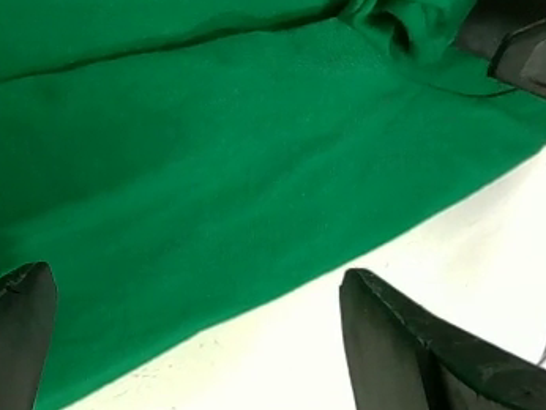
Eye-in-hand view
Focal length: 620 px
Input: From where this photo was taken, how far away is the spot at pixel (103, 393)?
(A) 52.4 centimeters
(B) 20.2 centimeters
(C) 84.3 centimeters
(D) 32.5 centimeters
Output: (B)
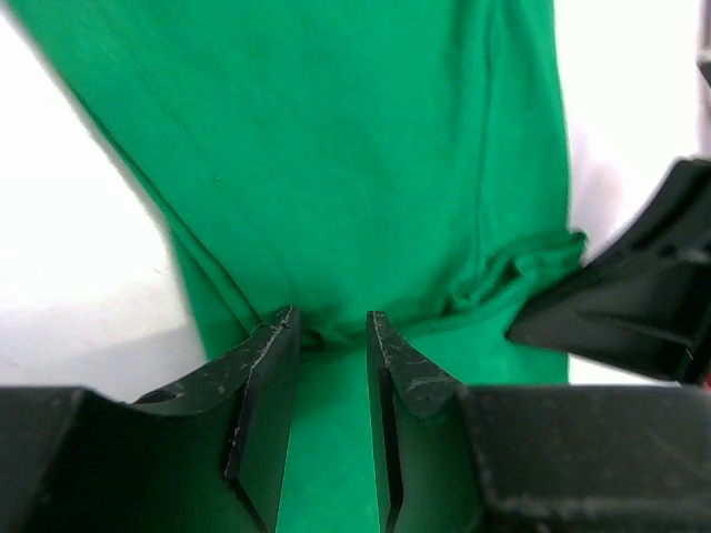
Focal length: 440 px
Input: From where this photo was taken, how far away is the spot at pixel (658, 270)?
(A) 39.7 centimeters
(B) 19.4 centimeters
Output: (B)
